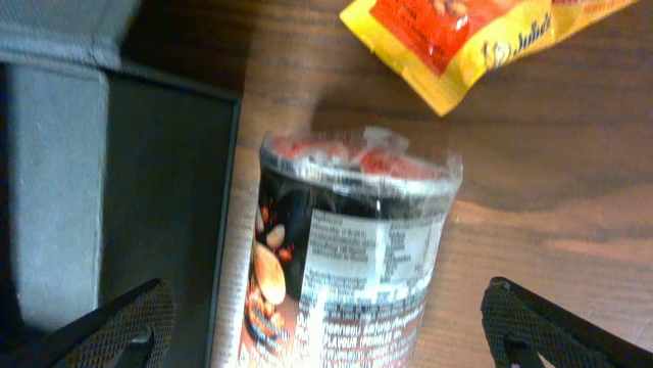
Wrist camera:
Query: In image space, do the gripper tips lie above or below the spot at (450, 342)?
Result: above
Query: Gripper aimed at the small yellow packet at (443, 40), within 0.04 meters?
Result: no
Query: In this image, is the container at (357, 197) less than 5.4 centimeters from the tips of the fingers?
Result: yes
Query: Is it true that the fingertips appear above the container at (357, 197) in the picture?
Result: no
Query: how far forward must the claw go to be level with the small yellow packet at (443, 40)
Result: around 0.054 meters
